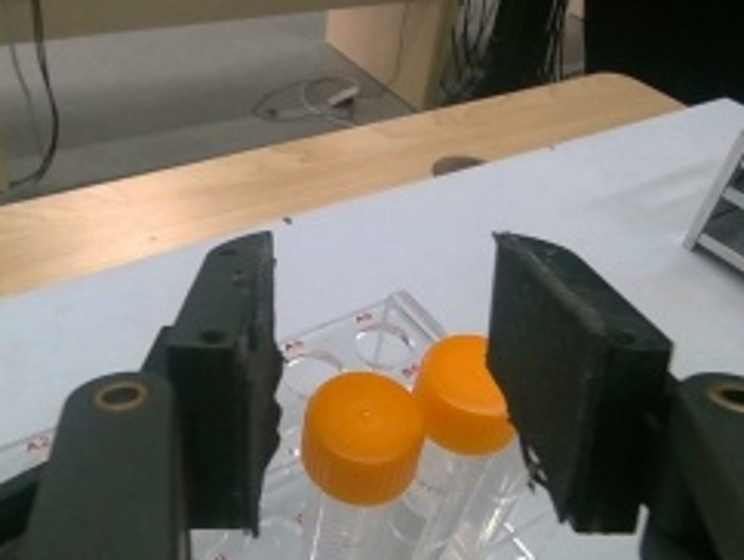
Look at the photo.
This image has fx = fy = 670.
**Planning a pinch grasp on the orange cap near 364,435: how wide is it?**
2.0 centimetres

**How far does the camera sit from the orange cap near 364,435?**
11.0 centimetres

